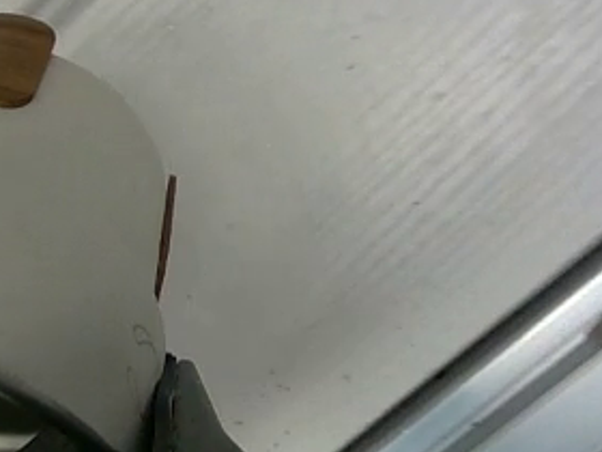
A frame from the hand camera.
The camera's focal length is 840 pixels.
Checking: how far is point (201, 280) from my camera right now?
A: 5.8 cm
B: 11.7 cm
C: 23.5 cm
D: 2.9 cm
C
Is the camera closer to point (194, 347) than to point (127, 136)?
A: No
B: Yes
A
Between point (385, 186) and point (194, 347), how far is it?
A: 4.1 cm
B: 7.0 cm
C: 2.4 cm
D: 1.4 cm
B
From the viewpoint of this shot, is point (474, 24) under 10 cm away?
A: No
B: Yes
A
does point (254, 418) exceed 10 cm in distance from the camera
A: Yes
B: No
A
